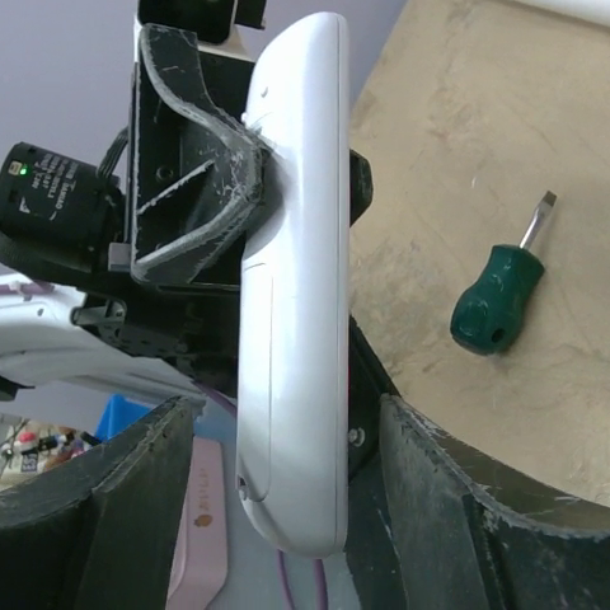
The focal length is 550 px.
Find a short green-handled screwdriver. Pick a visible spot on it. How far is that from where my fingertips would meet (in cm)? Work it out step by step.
Where the fingertips would meet: pixel (282, 410), depth: about 14.8 cm
Short green-handled screwdriver: pixel (494, 309), depth: about 28.9 cm
Ahead = object depth - fingertip depth = 28.9 - 14.8 = 14.1 cm
Right of the fingertips: about 10.9 cm
Down from the fingertips: about -2.8 cm
Distance = sqrt(ahead^2 + right^2 + down^2) = sqrt(14.1^2 + 10.9^2 + (-2.8)^2) = 18.0 cm
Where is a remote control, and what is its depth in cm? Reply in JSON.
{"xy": [294, 319], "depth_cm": 13.1}
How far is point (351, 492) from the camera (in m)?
0.395
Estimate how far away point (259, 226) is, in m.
0.145
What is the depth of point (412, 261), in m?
0.418
